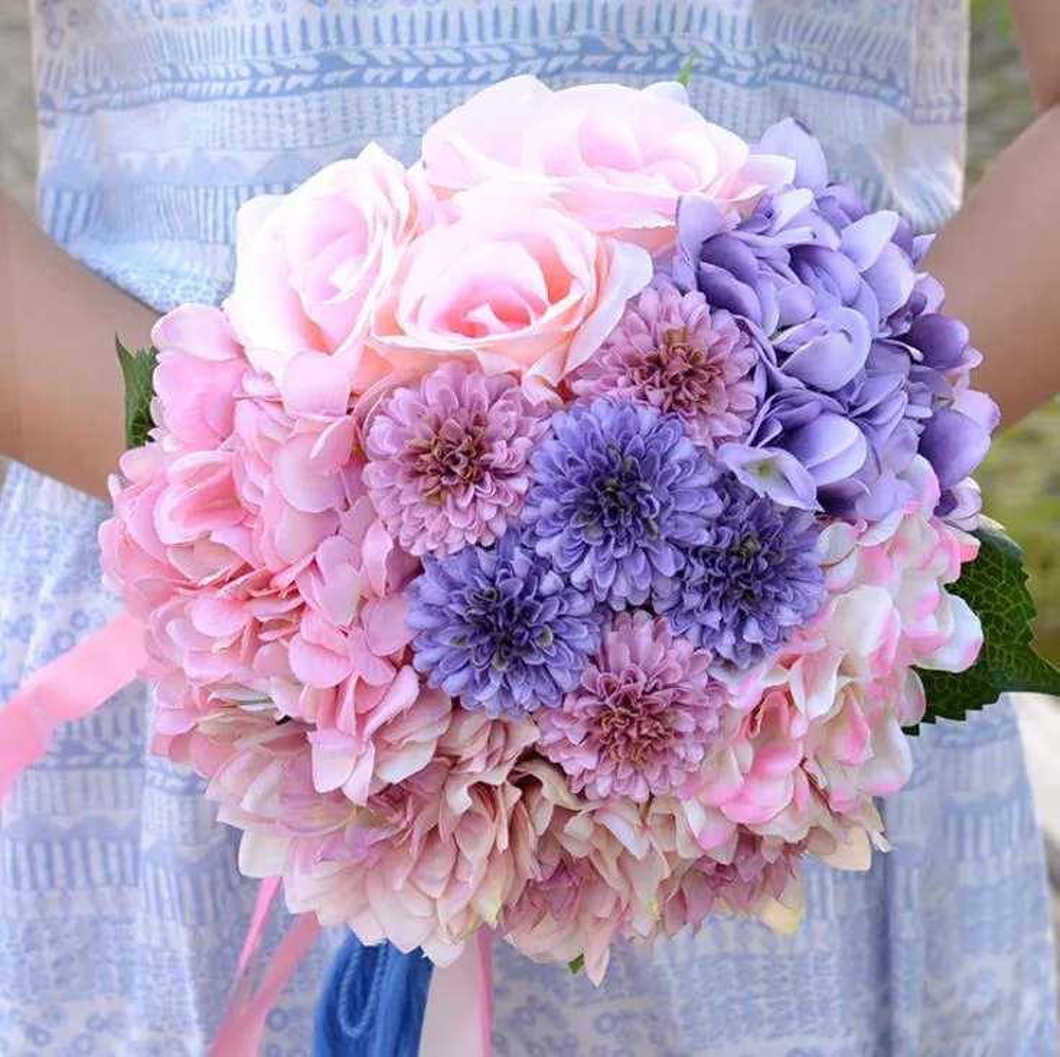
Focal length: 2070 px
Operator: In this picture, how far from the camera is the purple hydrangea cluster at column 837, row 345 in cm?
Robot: 53.3
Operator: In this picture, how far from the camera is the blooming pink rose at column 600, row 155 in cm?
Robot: 56.5
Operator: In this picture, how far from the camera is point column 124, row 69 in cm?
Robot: 80.7
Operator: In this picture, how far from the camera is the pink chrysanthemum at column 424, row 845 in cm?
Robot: 56.9
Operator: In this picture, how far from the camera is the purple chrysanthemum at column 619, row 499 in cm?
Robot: 52.3
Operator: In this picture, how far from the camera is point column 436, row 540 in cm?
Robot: 52.8
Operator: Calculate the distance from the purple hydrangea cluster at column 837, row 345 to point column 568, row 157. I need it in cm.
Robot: 9.2
